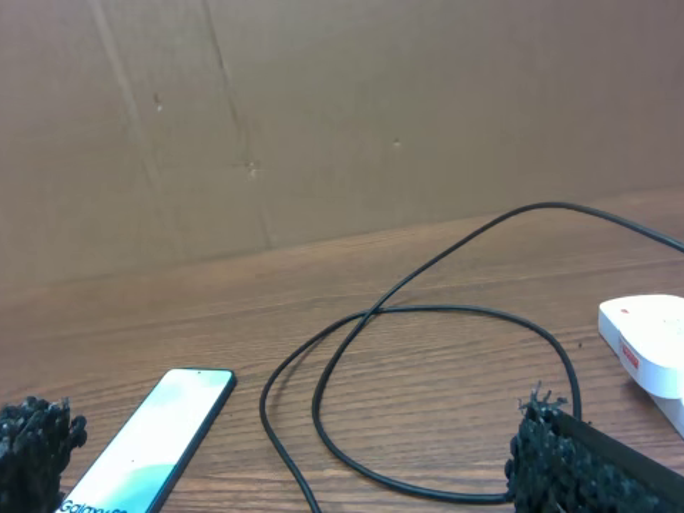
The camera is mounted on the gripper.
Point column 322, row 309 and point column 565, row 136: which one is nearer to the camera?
Point column 322, row 309.

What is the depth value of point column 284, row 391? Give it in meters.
0.386 metres.

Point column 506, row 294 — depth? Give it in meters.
0.453 metres.

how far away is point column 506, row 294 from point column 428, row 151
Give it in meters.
0.220 metres.

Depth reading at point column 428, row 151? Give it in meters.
0.588 metres.

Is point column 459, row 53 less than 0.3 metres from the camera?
No.

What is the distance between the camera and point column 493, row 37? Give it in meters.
0.528 metres.

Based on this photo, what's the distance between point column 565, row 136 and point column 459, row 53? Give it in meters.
0.161 metres.

